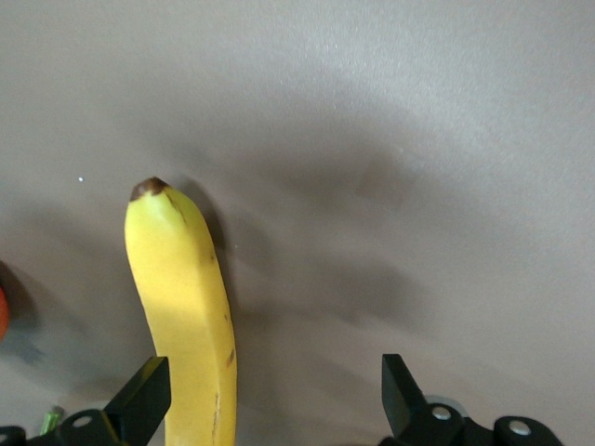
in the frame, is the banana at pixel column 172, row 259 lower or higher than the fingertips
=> In the frame, the banana at pixel column 172, row 259 appears higher than the fingertips.
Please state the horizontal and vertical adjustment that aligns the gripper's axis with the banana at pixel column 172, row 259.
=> Approximately 0.047 m to the left and 0.048 m up.
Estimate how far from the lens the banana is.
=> I'd estimate 0.160 m.
